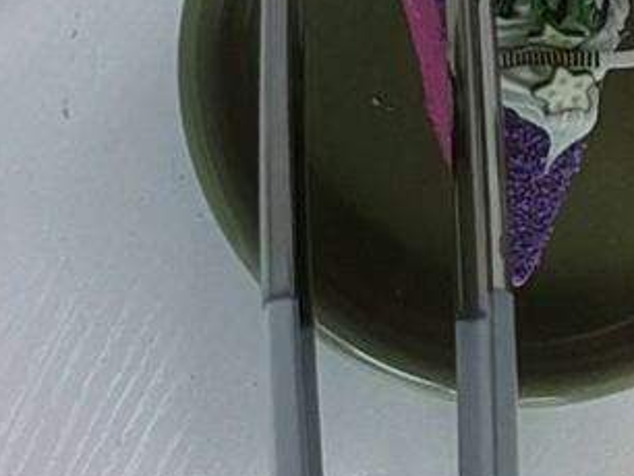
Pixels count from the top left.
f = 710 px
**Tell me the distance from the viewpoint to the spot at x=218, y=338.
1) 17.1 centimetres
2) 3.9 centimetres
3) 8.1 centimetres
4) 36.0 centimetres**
1

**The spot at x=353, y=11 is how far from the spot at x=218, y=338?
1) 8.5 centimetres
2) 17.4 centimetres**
1

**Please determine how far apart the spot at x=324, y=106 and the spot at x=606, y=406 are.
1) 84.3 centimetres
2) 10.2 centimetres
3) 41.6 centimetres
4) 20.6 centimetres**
2

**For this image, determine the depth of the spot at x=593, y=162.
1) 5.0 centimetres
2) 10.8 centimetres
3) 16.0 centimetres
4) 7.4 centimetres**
3

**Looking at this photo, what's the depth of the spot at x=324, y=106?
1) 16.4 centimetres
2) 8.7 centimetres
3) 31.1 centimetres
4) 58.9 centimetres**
1

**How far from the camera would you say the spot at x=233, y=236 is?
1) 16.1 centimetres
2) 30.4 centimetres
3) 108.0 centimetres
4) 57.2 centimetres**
1

